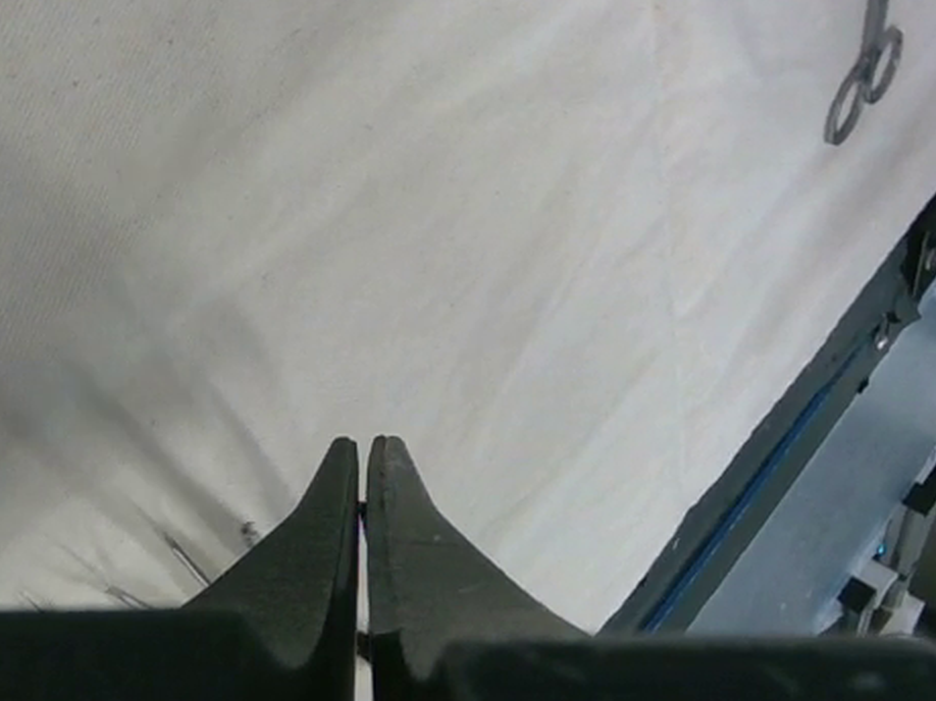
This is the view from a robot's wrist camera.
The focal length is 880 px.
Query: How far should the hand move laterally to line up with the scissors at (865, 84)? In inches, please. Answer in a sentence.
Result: Seen from the wrist camera, the scissors at (865, 84) is offset from the fingertips by 7.3in to the right.
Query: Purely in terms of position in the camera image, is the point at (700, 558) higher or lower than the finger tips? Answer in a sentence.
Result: The point at (700, 558) is lower in the camera image.
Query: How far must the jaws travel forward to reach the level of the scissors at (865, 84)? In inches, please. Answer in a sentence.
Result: The approach depth from the fingertips to the scissors at (865, 84) is about 8.0in.
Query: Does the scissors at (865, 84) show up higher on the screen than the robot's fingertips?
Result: Yes.
